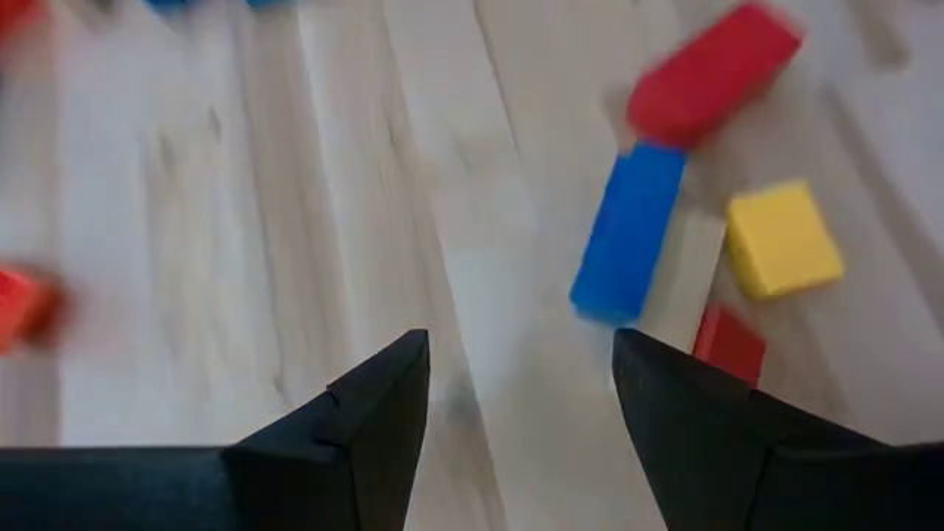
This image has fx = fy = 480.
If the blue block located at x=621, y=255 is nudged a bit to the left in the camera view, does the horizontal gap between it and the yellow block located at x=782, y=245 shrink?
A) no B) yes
A
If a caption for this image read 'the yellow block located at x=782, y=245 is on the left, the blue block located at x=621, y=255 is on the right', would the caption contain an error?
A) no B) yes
B
